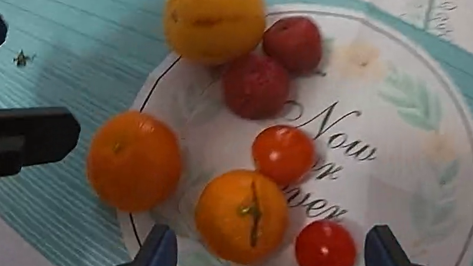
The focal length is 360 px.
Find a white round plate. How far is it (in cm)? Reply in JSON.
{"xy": [387, 212], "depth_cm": 17.1}
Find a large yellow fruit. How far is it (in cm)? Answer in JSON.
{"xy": [213, 16], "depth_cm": 15.7}
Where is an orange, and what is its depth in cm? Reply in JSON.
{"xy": [240, 215], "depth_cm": 13.5}
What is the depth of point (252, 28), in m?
0.170
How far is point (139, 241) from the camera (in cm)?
16.4
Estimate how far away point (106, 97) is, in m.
0.193
